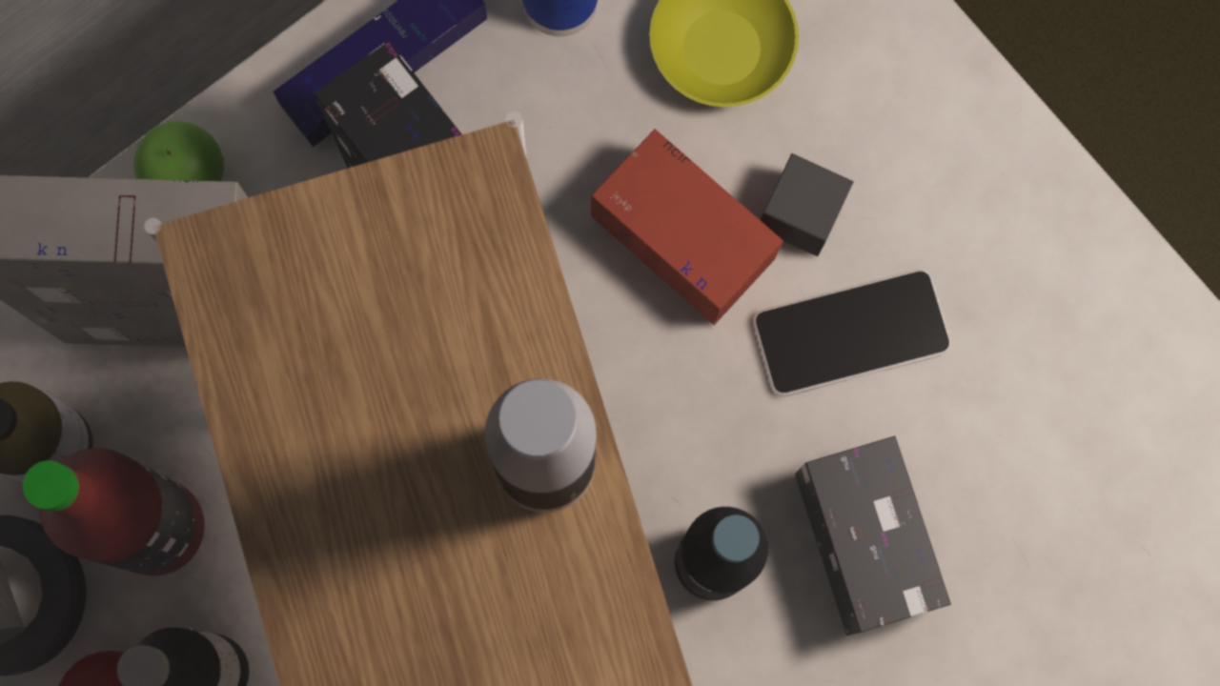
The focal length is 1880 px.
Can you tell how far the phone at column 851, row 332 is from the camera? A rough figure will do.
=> Close to 149 centimeters.
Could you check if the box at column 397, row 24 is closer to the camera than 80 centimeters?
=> nope
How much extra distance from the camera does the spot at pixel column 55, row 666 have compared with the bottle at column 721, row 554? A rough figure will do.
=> About 21 centimeters.
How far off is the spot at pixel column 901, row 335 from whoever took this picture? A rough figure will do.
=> Around 149 centimeters.
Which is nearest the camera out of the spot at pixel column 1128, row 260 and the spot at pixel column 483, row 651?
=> The spot at pixel column 483, row 651 is the nearer one.
